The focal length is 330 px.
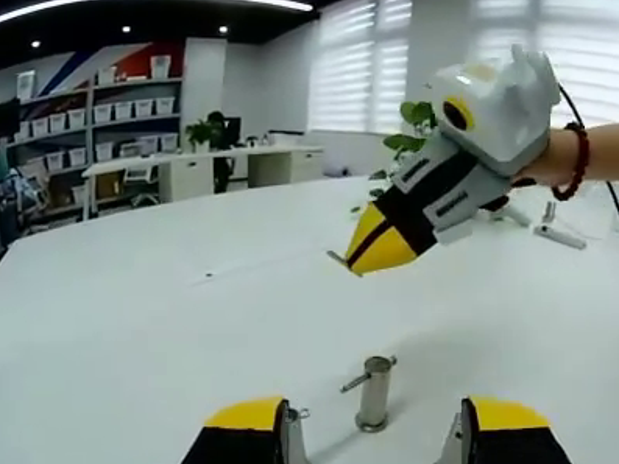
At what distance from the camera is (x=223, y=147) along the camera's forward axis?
3.419 meters

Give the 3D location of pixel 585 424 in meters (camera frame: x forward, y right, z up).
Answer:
(0.176, 0.237, -0.171)

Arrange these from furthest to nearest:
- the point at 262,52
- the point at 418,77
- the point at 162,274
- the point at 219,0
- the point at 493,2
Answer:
the point at 262,52
the point at 219,0
the point at 418,77
the point at 493,2
the point at 162,274

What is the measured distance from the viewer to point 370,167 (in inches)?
135.44

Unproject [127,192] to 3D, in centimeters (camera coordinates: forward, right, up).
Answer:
(415.4, -261.8, 59.3)

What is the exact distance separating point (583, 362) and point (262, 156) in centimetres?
375.1

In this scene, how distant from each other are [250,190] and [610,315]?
1068mm

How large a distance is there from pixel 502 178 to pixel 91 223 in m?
0.987

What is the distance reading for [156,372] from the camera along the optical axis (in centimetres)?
28.5

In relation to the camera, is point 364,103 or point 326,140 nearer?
point 364,103

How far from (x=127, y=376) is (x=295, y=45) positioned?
5145 millimetres

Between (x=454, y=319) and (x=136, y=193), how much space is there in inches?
183.76

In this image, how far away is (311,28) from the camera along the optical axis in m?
4.116

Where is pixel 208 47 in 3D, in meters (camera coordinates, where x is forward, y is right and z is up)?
(4.717, -1.814, 3.062)

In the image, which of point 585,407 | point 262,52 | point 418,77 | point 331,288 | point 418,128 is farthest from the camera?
point 262,52

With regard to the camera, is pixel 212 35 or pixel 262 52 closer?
pixel 212 35

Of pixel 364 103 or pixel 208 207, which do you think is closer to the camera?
pixel 208 207

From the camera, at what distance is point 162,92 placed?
448.5 centimetres

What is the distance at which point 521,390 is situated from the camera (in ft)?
0.783

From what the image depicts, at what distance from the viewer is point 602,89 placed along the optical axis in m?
1.411

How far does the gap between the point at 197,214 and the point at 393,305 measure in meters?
0.621

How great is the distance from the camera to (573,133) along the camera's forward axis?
0.606 ft

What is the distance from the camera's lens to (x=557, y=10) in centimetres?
152.4
